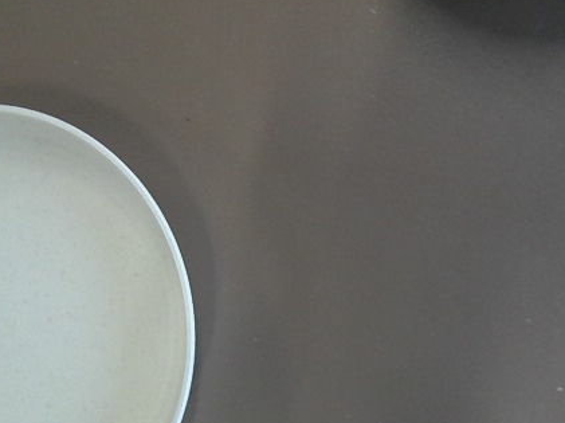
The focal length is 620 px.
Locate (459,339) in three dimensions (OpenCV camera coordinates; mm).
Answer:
(69, 50, 238)

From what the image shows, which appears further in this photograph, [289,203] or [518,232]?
[289,203]

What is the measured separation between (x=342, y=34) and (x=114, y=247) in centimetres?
13.1

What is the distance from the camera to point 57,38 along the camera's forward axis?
282mm

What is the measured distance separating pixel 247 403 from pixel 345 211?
0.090 meters

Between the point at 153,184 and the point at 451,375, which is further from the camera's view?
the point at 153,184

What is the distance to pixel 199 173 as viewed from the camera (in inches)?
10.41

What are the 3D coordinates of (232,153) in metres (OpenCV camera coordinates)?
(-0.021, -0.024, 0.261)

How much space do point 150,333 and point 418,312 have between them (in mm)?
113

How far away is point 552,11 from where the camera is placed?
0.763 ft

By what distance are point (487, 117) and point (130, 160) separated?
149 mm

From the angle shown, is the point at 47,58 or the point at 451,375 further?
the point at 47,58

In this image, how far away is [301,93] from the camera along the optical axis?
255mm

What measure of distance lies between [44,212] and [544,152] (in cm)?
21.1

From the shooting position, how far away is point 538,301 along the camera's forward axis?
231 millimetres

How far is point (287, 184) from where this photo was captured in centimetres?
25.5

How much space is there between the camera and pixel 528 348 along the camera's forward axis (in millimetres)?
231

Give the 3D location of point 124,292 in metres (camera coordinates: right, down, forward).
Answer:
(-0.068, 0.035, 0.270)

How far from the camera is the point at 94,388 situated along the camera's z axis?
0.897ft

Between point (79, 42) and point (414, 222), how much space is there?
164 mm

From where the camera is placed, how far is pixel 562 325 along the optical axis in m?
0.229
